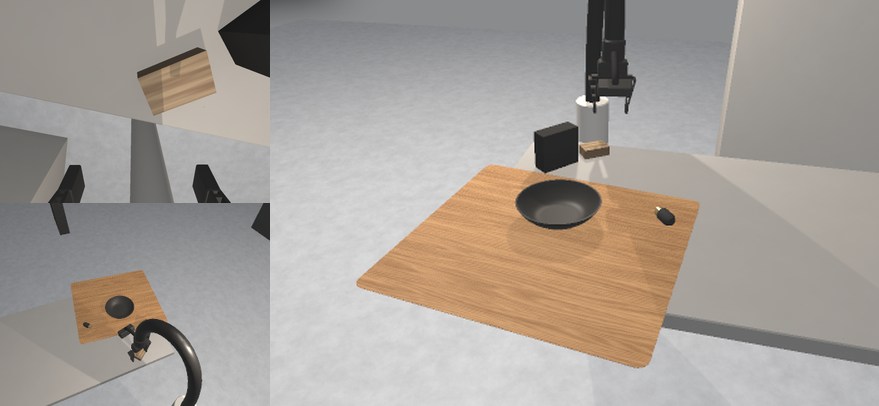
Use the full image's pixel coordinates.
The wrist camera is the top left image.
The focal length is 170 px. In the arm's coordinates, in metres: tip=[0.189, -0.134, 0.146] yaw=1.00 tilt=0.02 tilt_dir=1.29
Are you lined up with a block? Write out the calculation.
Block: pixel (177, 81)
Spot straight below the gripper: (135, 107)
Gap right in the image ≈ 0.035 m
Gap up in the image ≈ 0.034 m
Image right, in the arm's axes = (cos(yaw), sin(yaw)) = (cos(1.00), sin(1.00)) = (0.540, 0.841)
Image up, in the arm's axes = (-sin(yaw), cos(yaw)) = (-0.841, 0.540)
Move = gap right * image right + gap up * image up = 0.035 * (0.540, 0.841) + 0.034 * (-0.841, 0.540) = (-0.010, 0.048) m
Target = tip + move = (0.189, -0.134) + (-0.010, 0.048) = (0.179, -0.086) m
Distance to move = sqrt((-0.010)^2 + 0.048^2) = 0.049 m
Lined up (within 0.02 m)? 0.049 >= 0.02, so no
